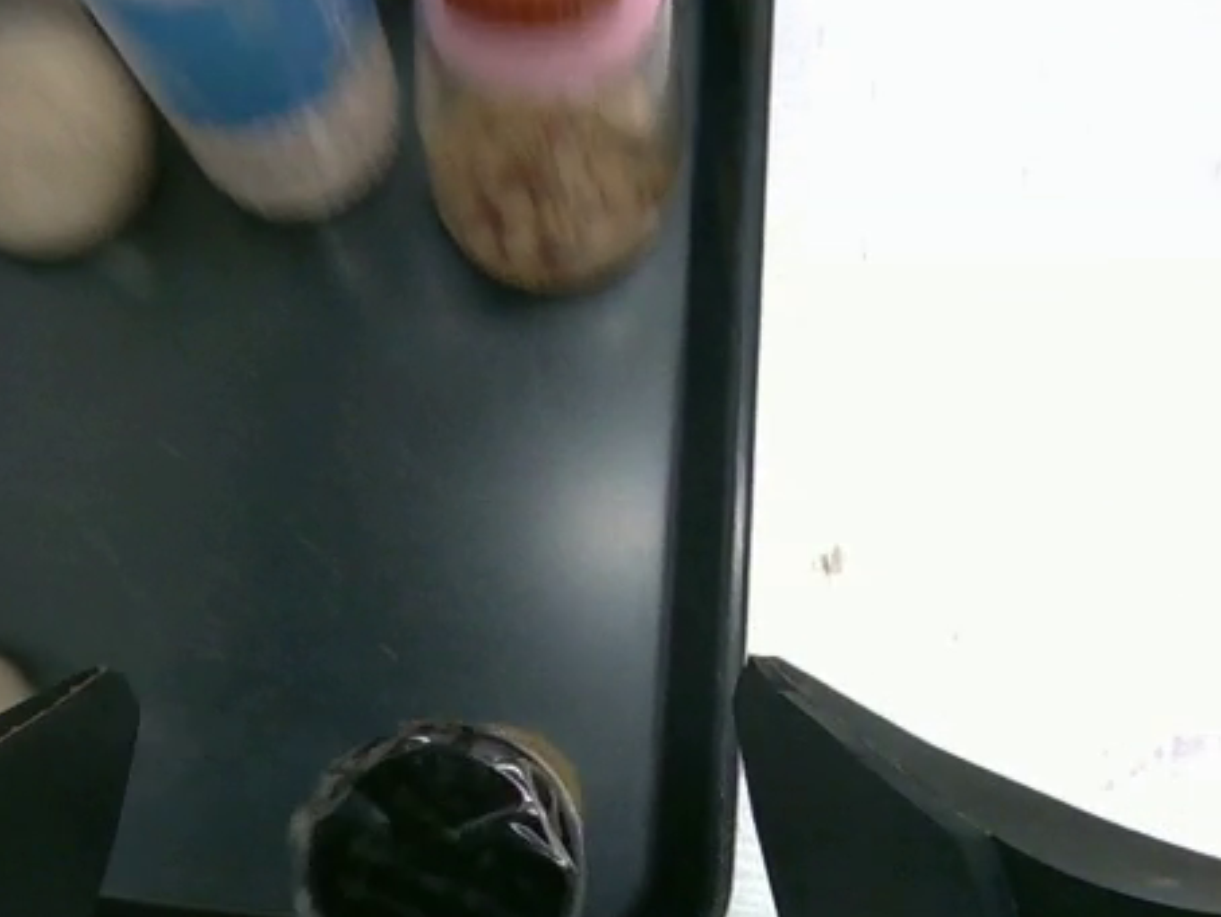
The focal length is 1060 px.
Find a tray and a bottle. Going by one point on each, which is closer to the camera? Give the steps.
Tray: at (316, 482), depth ≈ 26.7 cm
Bottle: at (549, 111), depth ≈ 20.1 cm
Comparison: 20.1 < 26.7
Closer: bottle
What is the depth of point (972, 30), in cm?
26.9
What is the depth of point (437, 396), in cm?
26.7
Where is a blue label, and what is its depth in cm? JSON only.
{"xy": [251, 47], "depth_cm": 21.6}
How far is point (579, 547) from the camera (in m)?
0.257
